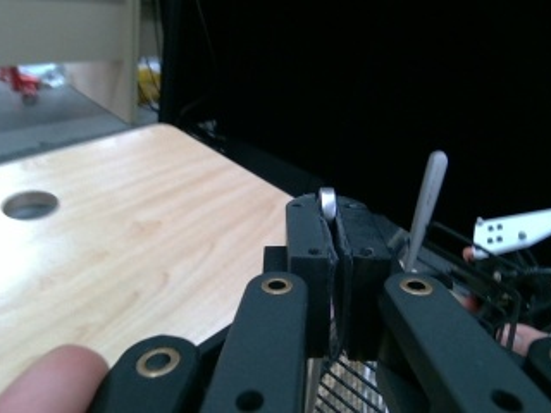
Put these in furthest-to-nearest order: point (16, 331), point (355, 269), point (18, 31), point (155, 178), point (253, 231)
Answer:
point (18, 31) → point (155, 178) → point (253, 231) → point (16, 331) → point (355, 269)

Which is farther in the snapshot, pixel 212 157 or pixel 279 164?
pixel 279 164

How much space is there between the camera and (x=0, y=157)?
5.045 ft

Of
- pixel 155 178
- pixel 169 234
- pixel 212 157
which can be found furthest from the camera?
pixel 212 157

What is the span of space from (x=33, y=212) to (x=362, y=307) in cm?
40.4

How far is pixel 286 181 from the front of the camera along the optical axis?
1480 mm

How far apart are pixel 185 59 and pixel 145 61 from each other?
28.33 inches

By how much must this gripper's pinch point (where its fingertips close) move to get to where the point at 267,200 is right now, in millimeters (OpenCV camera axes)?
(-24, -15, 377)

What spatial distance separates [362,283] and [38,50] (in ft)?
5.932

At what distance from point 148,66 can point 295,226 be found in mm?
2227

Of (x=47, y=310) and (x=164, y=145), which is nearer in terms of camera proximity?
(x=47, y=310)

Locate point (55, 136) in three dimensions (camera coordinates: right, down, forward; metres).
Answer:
(-0.999, -0.318, 1.737)

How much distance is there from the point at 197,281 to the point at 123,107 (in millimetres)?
1846

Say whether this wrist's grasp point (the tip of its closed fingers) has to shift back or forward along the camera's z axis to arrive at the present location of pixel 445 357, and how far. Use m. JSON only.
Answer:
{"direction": "back", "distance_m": 0.059}

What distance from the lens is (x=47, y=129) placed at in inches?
69.87

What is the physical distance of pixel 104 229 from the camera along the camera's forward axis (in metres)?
0.388

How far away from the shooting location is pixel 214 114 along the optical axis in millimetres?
1557

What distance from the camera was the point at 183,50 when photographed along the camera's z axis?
4.604 feet

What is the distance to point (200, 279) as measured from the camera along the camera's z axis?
361 millimetres

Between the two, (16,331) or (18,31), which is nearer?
(16,331)

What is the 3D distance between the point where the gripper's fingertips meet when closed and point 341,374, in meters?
0.239

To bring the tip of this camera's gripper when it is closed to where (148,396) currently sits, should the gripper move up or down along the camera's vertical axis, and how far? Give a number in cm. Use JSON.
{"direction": "down", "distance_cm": 1.9}

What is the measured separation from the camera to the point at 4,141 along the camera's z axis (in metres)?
1.630

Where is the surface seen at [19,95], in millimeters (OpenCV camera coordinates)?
(-1322, -576, 1978)

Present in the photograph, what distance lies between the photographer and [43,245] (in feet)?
1.167

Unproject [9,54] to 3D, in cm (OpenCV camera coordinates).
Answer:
(-99.2, -57.0, 142.8)

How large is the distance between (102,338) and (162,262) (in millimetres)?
92
